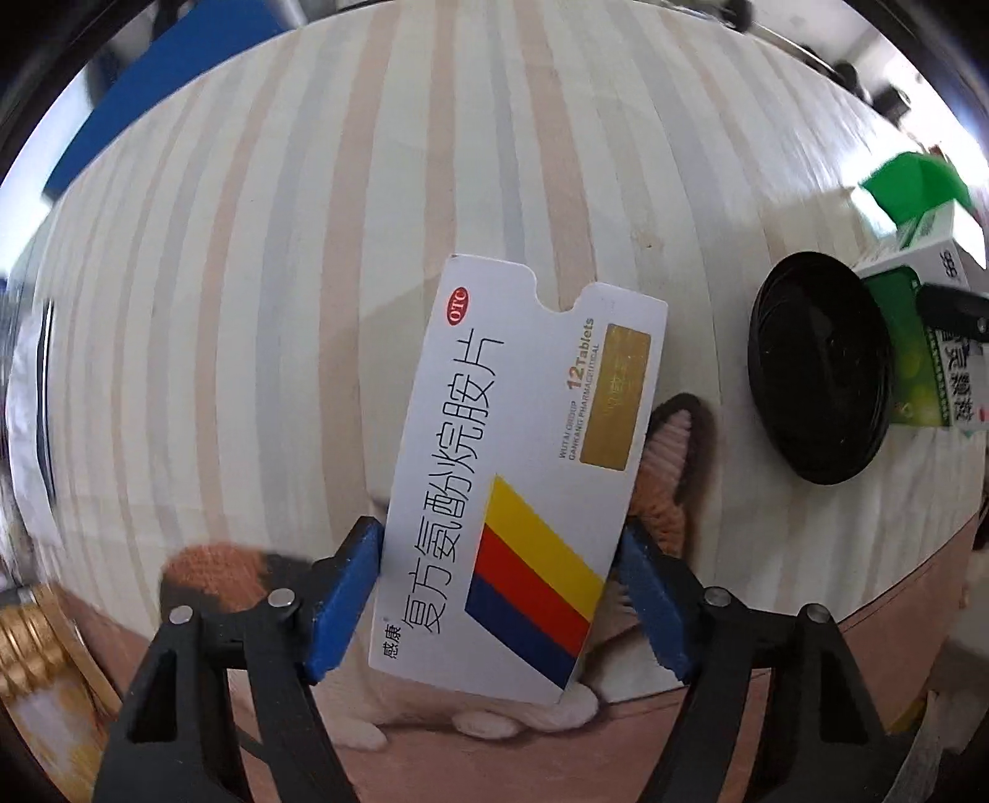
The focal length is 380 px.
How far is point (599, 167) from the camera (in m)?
0.11
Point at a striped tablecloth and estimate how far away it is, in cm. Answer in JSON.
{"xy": [309, 248], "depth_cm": 11.2}
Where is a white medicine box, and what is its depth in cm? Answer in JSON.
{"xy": [526, 470], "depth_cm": 10.0}
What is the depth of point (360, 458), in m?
0.11
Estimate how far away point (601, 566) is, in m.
0.10
